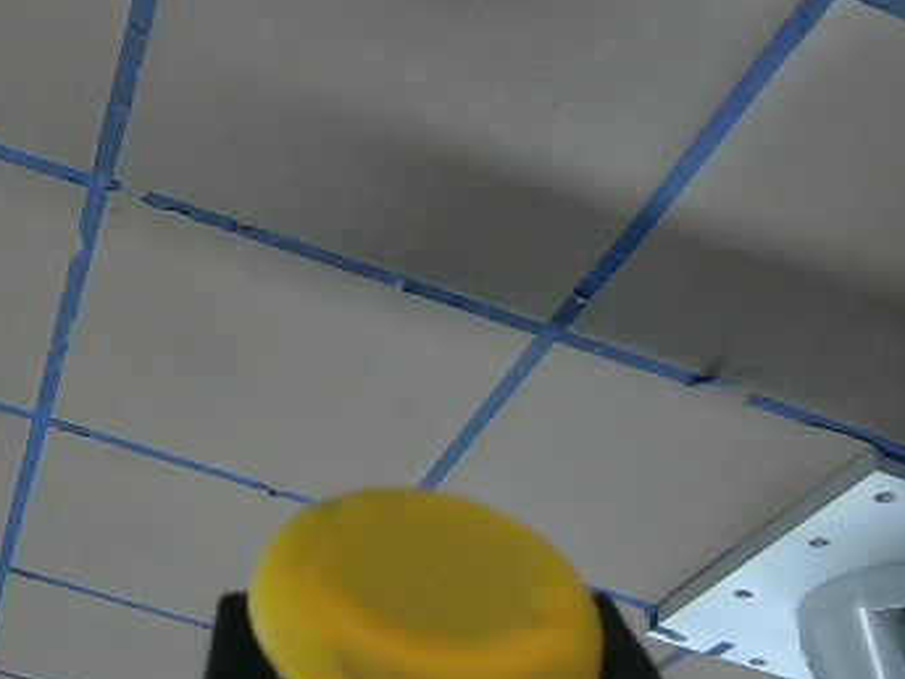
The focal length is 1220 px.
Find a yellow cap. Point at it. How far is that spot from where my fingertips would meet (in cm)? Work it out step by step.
Where the fingertips would meet: pixel (418, 678), depth ≈ 16.0 cm
Yellow cap: pixel (422, 617), depth ≈ 13.4 cm
Forward = object depth - fingertip depth = 13.4 - 16.0 = -2.6 cm
Right of the fingertips ≈ -0.1 cm
Down from the fingertips ≈ -1.6 cm
Total distance = sqrt(forward^2 + right^2 + down^2) = sqrt((-2.6)^2 + (-0.1)^2 + (-1.6)^2) = 3.1 cm
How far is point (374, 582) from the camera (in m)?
0.140
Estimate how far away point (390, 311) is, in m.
0.632
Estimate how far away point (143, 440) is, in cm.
77.2
